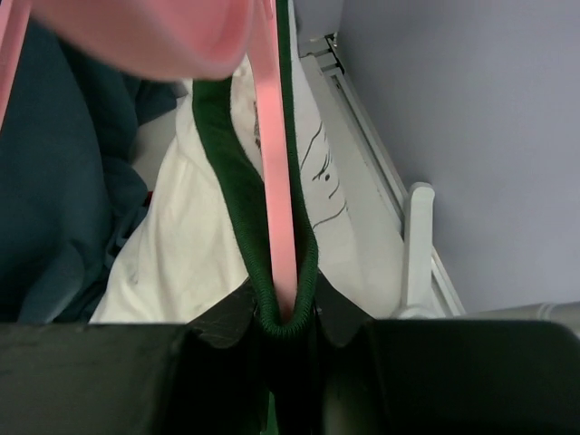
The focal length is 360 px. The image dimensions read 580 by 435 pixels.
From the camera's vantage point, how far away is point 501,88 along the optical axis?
0.296m

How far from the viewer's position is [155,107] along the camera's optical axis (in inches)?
19.56

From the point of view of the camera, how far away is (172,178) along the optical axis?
1.198 feet

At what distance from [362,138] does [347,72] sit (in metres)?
0.113

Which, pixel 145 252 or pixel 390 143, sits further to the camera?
pixel 390 143

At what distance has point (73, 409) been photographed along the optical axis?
29 millimetres

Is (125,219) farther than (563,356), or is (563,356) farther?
(125,219)

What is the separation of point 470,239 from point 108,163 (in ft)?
1.438

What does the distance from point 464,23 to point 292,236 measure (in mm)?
312

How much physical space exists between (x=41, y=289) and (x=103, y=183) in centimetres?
13.6

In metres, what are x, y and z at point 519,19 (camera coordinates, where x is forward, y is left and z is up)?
(0.259, -0.171, 0.144)

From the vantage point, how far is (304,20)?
51.3 centimetres

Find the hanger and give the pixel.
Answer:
(275, 172)

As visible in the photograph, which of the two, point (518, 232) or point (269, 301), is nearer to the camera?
point (269, 301)

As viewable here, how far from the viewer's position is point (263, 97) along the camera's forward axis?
4.20 inches

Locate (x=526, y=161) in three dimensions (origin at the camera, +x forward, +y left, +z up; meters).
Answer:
(0.301, -0.204, 0.046)

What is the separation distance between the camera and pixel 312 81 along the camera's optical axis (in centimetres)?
53.3

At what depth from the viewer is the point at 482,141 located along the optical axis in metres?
0.342
